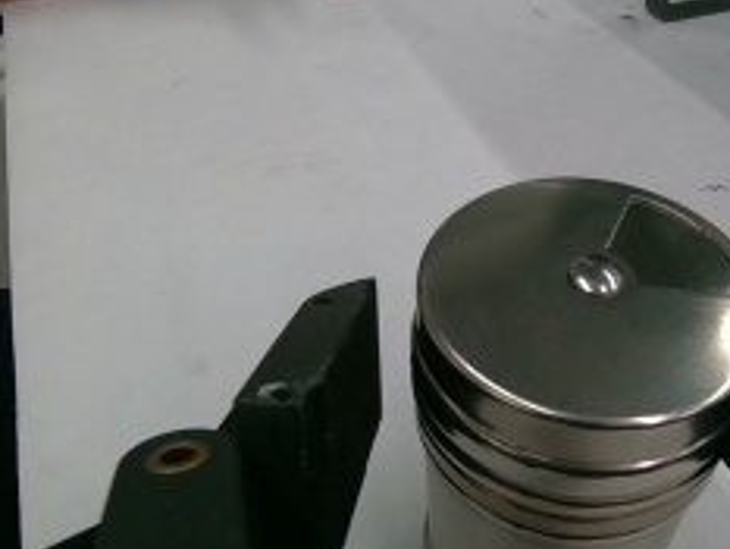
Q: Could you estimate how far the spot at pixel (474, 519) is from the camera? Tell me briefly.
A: That's 77 millimeters.
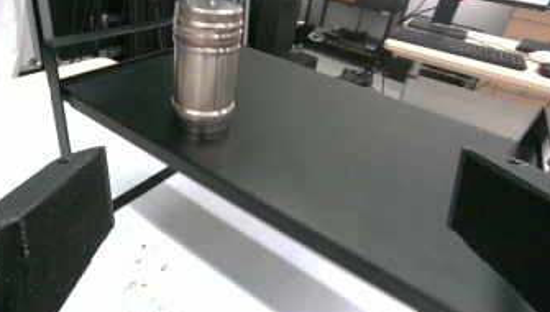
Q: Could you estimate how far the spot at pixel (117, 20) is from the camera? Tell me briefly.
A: That's 1899 millimeters.
